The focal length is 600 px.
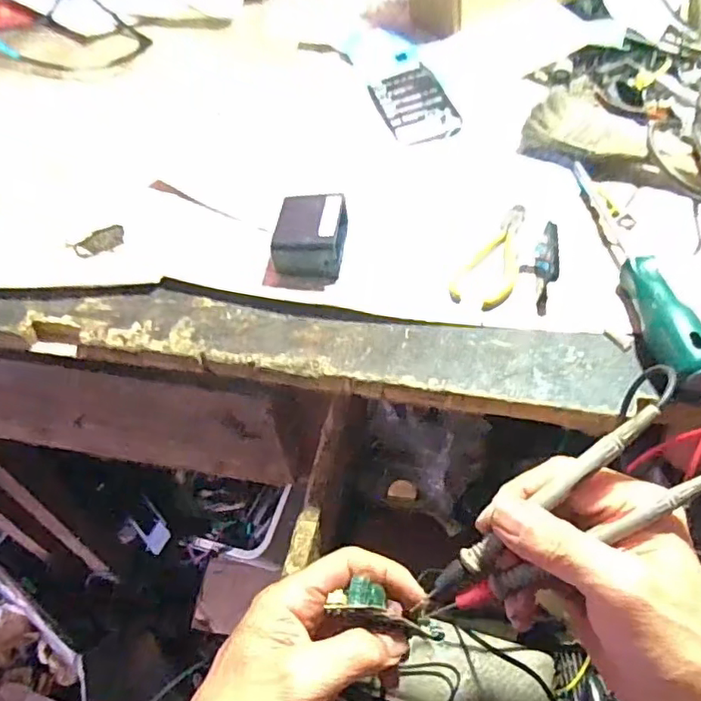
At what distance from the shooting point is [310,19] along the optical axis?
62.7cm

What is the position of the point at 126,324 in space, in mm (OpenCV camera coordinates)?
(-138, -14, 383)

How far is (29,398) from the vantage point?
1.777 ft

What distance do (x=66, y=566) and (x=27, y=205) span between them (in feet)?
2.411

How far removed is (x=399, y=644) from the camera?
28.7 centimetres

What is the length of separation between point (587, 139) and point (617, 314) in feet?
0.518

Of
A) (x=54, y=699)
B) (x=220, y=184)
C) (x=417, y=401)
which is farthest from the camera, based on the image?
(x=54, y=699)

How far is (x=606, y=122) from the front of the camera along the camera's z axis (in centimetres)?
44.8

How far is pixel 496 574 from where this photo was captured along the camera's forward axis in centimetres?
26.5

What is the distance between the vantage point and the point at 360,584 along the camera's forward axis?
29.0 centimetres

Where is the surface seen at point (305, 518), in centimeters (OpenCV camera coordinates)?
(-2.9, 10.9, 37.6)

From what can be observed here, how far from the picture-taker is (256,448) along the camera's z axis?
0.484 meters

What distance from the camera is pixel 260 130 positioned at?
512 mm

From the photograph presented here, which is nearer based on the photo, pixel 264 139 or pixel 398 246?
pixel 398 246

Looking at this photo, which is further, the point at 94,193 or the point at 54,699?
the point at 54,699

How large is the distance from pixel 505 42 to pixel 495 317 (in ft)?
1.027

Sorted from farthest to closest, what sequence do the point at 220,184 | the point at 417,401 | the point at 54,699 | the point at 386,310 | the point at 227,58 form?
the point at 54,699
the point at 227,58
the point at 220,184
the point at 386,310
the point at 417,401

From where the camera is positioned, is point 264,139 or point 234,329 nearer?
point 234,329

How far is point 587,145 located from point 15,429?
55.2 cm

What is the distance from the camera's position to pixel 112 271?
1.354ft

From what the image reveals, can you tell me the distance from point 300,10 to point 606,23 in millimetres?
296

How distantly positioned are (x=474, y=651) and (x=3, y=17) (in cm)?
77.4

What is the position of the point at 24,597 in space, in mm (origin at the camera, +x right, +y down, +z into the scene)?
(-508, 390, 932)
